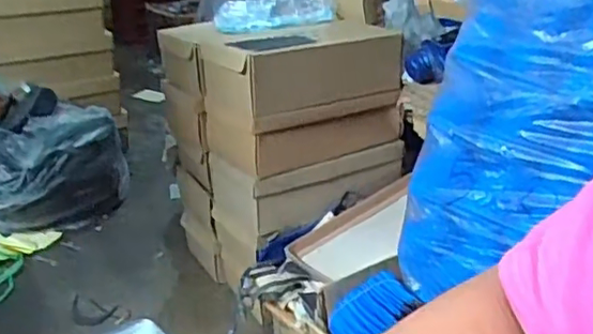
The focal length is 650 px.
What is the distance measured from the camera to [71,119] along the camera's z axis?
1.546 meters

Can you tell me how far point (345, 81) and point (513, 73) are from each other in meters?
0.419

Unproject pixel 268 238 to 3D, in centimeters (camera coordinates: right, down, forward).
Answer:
(-4.8, 12.1, 109.9)

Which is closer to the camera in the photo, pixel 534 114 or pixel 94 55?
pixel 534 114

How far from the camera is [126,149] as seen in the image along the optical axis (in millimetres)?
1860

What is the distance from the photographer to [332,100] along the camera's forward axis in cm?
109.2

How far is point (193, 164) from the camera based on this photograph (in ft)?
4.180

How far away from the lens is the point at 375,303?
0.843m

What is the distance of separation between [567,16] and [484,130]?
16.6 centimetres

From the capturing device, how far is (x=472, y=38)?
0.795m

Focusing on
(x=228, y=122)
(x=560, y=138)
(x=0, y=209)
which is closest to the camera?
(x=560, y=138)

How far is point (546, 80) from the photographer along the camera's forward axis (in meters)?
0.685

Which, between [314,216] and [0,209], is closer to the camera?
[314,216]

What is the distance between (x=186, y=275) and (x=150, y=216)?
35.7 cm

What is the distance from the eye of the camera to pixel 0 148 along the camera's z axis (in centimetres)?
140.7

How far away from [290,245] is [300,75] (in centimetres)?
28.5

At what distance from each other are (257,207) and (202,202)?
22.6 cm

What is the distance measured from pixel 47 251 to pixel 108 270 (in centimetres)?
23.0

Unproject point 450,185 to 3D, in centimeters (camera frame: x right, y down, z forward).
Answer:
(19.3, 2.4, 81.1)

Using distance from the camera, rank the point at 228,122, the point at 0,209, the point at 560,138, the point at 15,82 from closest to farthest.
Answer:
the point at 560,138
the point at 228,122
the point at 0,209
the point at 15,82

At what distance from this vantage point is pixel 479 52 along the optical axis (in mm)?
777

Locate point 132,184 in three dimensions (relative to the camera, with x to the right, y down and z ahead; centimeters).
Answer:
(-43.8, 4.7, 172.1)

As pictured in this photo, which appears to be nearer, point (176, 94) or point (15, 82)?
point (176, 94)
